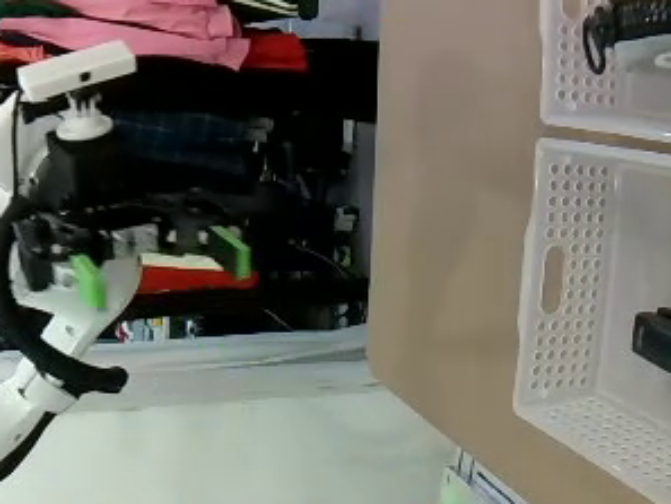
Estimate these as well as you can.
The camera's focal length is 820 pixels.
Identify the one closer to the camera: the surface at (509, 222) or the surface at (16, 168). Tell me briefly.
Should be the surface at (16, 168).

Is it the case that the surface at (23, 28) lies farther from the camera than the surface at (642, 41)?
yes

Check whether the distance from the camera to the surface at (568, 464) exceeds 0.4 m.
yes

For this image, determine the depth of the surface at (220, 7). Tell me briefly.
About 1.767 m from the camera.

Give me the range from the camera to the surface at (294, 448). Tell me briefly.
Roughly 2.066 m from the viewpoint.

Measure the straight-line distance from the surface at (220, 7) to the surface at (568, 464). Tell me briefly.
Around 1.381 m, point to point.

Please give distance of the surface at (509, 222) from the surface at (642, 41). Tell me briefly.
About 0.317 m, straight-line.

